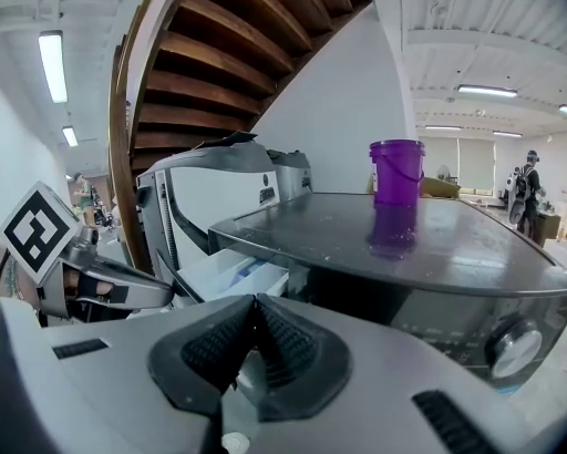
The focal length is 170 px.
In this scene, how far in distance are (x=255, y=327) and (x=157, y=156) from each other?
1.856m

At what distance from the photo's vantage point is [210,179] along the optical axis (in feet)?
1.678

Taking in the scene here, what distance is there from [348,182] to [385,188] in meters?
1.069

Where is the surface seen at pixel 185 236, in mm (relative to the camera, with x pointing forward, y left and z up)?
(579, 377, -42)

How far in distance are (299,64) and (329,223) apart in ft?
5.753

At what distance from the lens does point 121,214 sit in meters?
1.001

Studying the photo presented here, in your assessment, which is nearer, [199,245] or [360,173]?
[199,245]

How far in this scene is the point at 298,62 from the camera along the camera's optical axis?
46.03 inches

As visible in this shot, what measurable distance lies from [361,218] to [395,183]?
0.202 meters

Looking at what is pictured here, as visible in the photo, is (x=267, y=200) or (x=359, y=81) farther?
(x=359, y=81)

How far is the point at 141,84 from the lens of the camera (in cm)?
58.1

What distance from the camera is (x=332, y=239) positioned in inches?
9.39

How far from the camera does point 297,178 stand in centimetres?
120.4

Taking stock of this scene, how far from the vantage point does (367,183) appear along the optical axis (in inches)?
53.44

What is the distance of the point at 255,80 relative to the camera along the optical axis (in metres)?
1.146

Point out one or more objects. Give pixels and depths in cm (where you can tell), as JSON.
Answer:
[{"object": "round knob", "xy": [515, 349]}, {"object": "purple cup", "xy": [397, 172], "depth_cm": 39.9}, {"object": "drawer", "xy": [234, 264]}]

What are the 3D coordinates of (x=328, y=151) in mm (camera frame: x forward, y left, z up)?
(1413, -419, 678)
